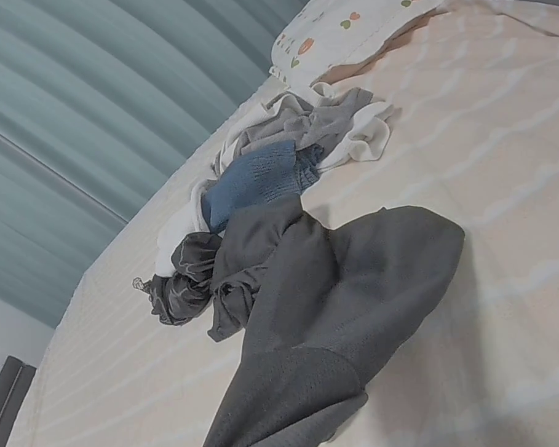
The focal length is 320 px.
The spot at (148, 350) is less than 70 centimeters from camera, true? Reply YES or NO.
YES
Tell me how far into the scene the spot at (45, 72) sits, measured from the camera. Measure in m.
approx. 1.369 meters
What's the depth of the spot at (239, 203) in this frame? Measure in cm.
approx. 50.8 centimeters
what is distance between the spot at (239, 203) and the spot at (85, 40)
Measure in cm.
approx. 148.0 centimeters
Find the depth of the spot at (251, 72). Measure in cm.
approx. 156.0 centimeters
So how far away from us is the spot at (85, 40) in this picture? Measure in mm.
approx. 1342 millimeters
